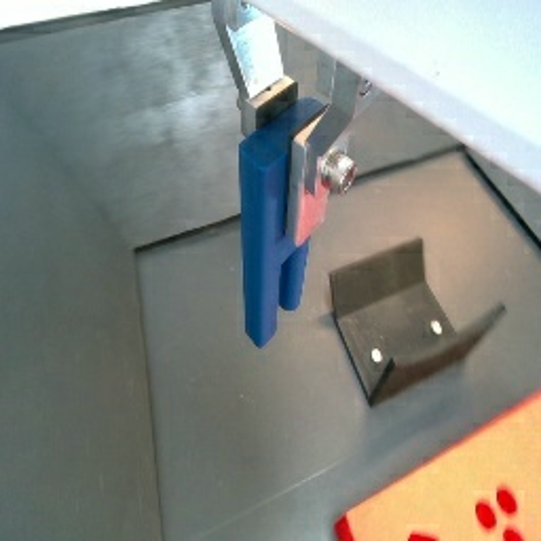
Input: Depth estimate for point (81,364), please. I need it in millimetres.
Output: Close to 285mm.
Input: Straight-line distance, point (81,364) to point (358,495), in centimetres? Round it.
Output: The distance is about 26cm.
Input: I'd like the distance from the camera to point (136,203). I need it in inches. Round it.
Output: Somewhere near 16in.
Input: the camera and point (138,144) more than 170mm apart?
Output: Yep
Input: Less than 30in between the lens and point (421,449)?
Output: Yep
